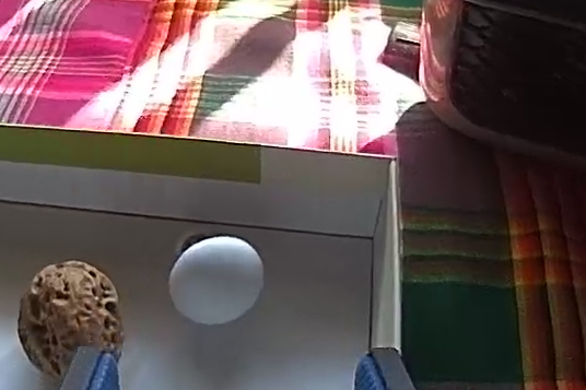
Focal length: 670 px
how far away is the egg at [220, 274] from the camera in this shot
Around 17.4cm.
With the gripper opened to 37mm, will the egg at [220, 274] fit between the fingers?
Yep
